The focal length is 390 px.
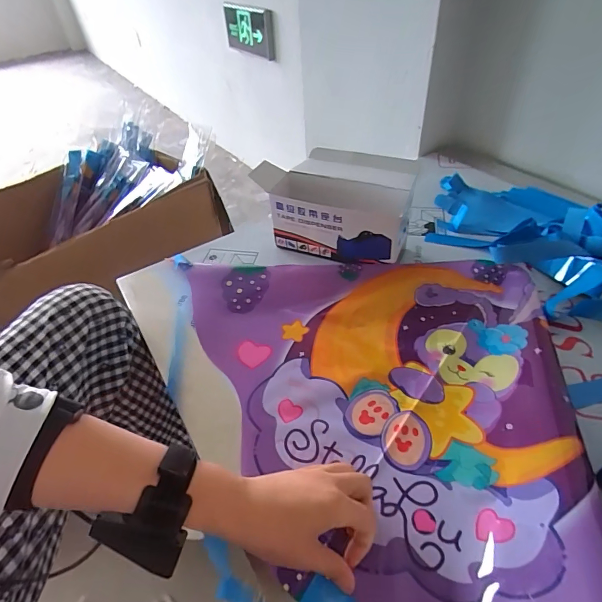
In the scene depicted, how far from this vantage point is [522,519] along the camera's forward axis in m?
0.333

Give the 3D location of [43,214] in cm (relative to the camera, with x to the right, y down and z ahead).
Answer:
(-75.6, -25.3, 114.4)

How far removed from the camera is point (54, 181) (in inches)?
45.04

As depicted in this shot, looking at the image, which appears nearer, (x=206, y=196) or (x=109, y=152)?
(x=206, y=196)

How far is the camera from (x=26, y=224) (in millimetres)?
1121

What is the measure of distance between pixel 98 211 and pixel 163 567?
1.106 m

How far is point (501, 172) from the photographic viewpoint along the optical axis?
873mm

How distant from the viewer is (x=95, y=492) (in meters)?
0.268

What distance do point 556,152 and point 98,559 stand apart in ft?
5.871

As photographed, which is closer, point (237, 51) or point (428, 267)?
point (428, 267)

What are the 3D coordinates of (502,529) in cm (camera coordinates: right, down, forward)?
(17.4, 19.7, 33.5)

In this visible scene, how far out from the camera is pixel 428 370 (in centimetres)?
47.8

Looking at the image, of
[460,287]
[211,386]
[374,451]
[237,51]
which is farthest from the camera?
[237,51]

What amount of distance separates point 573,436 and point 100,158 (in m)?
1.366

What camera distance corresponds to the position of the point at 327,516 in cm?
30.6

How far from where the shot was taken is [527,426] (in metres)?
0.395

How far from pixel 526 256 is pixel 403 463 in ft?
1.239

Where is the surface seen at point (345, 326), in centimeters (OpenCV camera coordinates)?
(6.1, 3.5, 53.2)

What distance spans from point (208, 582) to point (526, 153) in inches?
65.24

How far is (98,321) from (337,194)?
39.7 cm

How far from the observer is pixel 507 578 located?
30.7cm

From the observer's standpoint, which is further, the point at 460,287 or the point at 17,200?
the point at 17,200

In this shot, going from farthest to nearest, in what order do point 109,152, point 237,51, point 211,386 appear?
point 237,51, point 109,152, point 211,386
